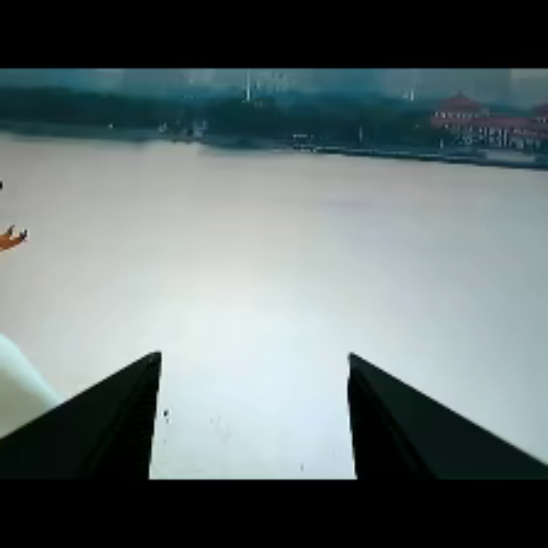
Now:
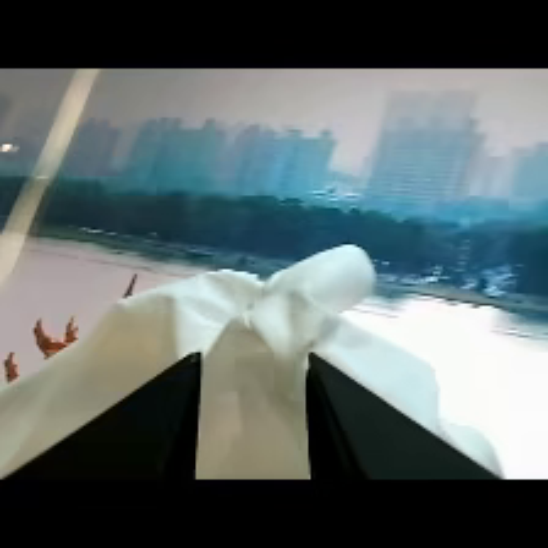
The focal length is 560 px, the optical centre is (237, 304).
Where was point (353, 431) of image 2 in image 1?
on the gripper
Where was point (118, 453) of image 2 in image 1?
on the gripper
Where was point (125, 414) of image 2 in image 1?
on the gripper
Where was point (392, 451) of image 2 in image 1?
on the gripper
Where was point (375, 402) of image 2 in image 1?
on the gripper
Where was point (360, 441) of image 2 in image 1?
on the gripper
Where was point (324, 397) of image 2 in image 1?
on the gripper
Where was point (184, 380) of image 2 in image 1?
on the gripper
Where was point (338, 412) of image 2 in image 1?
on the gripper
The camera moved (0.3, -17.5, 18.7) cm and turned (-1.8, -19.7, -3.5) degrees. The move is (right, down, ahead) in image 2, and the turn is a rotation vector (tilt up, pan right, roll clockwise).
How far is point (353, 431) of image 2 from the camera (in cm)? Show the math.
In image 1: it moves with the camera, so can't triangulate
Estimated depth ≈ 11.6 cm
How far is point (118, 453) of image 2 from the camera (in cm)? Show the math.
In image 1: it moves with the camera, so can't triangulate
Estimated depth ≈ 10.5 cm
